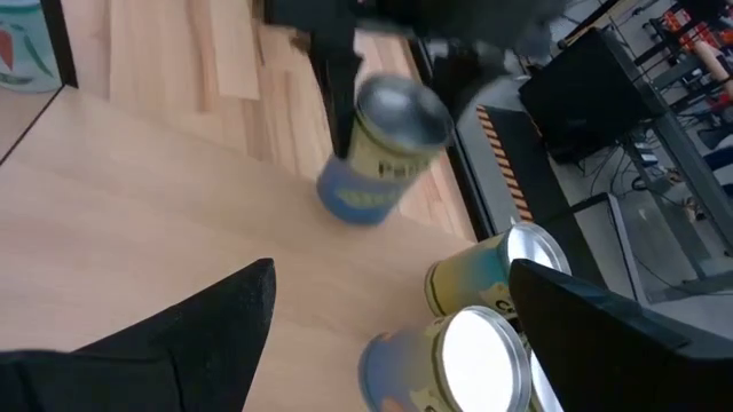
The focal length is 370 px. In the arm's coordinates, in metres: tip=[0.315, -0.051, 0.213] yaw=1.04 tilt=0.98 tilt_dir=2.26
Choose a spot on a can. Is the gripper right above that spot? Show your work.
Can: at (384, 155)
Going straight down, the gripper lands at: (253, 358)
Error right in the picture ≈ 0.044 m
Error up in the picture ≈ 0.117 m
Picture right, in the arm's axes = (cos(yaw), sin(yaw)) = (cos(1.04), sin(1.04)) = (0.506, 0.862)
Picture up, in the arm's axes = (-sin(yaw), cos(yaw)) = (-0.862, 0.506)
Move = error right × picture right + error up × picture up = 0.044 × (0.506, 0.862) + 0.117 × (-0.862, 0.506) = (-0.079, 0.097) m
Target = tip + move = (0.315, -0.051) + (-0.079, 0.097) = (0.236, 0.046) m
Distance to move = √((-0.079)² + 0.097²) = 0.125 m
Lined up (within 0.02 m)? 0.125 ≥ 0.02, so no
